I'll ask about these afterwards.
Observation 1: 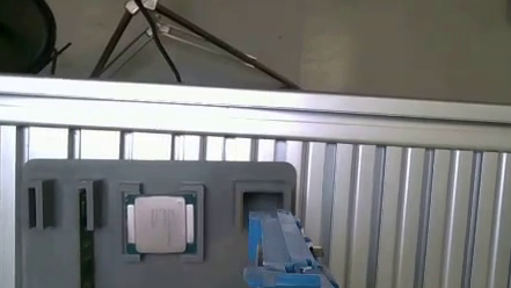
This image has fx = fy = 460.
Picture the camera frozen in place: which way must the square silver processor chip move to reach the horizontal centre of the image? right
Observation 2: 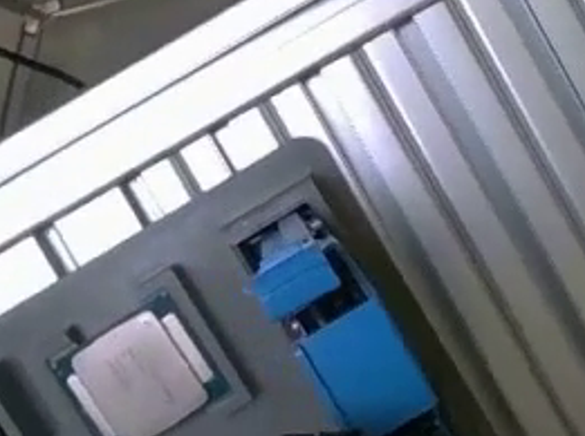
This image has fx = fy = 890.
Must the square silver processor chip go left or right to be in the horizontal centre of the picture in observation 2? right
